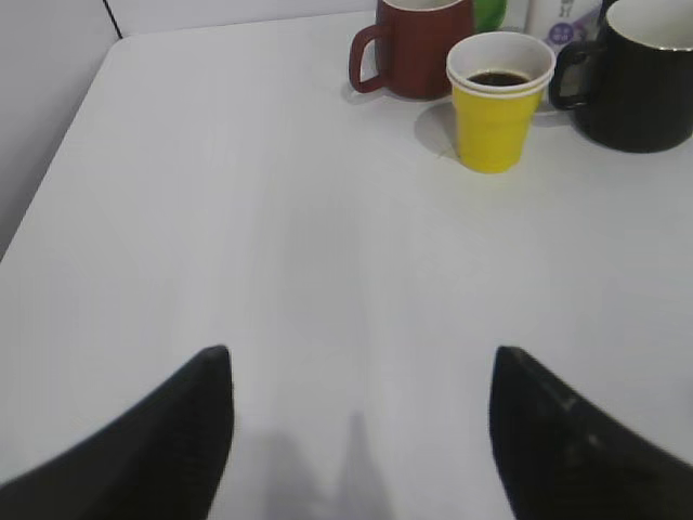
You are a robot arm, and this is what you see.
I'd like to know which is nearer the camera: the surface at (536, 400) or the surface at (70, 434). -> The surface at (536, 400)
What depth would a depth sensor at the camera report for the surface at (352, 484)? -> About 27.1 centimeters
Looking at this photo, what's the depth of the surface at (429, 368)? -> About 30.7 centimeters
The surface at (86, 232) — depth? -> About 41.2 centimeters
Please report the distance between the lens and the surface at (578, 51). -> About 38.1 centimeters
How far does the surface at (578, 51) sit from the surface at (429, 368)? -> About 24.9 centimeters
